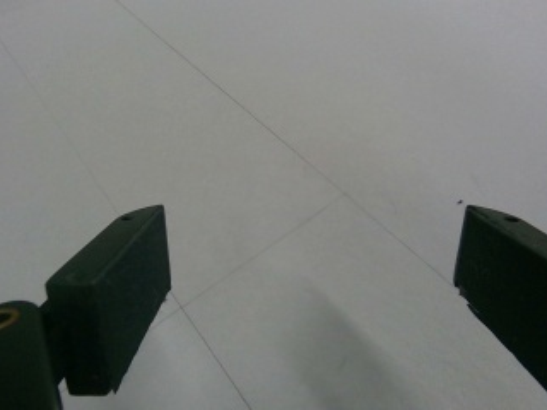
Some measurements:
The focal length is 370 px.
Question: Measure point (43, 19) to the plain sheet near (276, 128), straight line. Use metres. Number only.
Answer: 0.218

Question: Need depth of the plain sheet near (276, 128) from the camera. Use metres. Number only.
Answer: 0.213

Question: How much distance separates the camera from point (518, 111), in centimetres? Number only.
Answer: 21.9

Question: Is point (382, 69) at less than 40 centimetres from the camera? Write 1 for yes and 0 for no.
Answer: 1

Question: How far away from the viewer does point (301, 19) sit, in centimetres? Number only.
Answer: 28.4

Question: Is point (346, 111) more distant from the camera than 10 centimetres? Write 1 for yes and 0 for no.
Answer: 1

